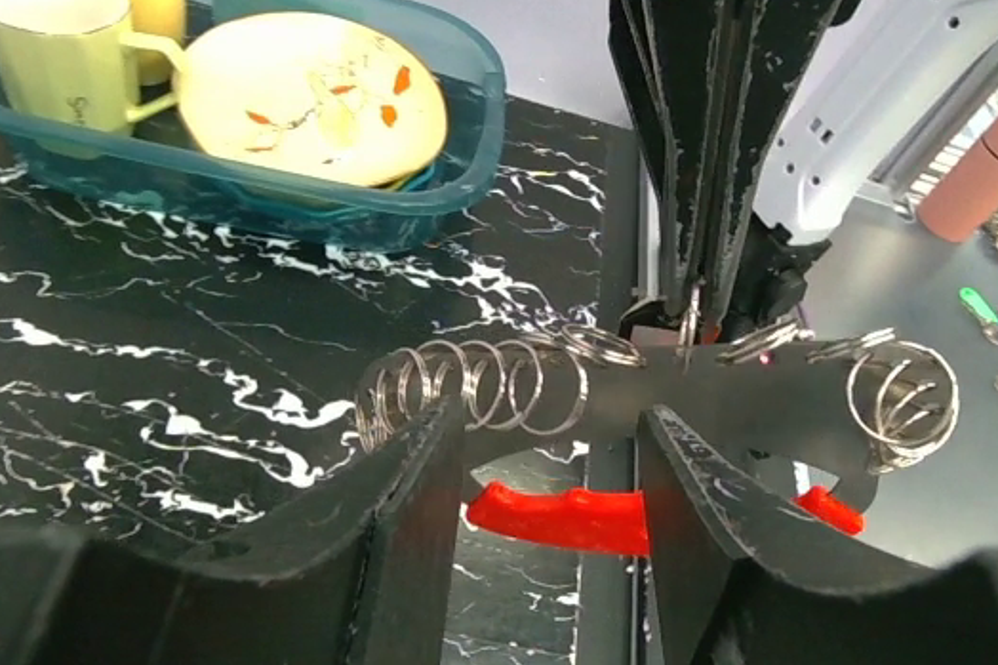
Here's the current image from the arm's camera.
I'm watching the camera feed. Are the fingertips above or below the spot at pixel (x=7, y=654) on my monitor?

Above

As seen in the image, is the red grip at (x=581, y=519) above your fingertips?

No

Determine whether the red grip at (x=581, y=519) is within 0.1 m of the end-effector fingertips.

Yes

